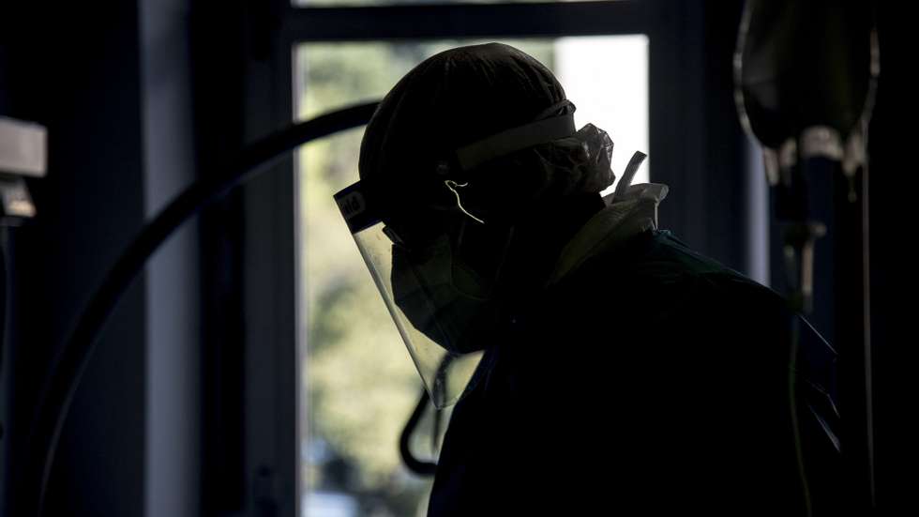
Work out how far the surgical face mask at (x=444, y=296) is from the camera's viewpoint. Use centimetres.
116.0
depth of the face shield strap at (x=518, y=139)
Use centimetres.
110.2
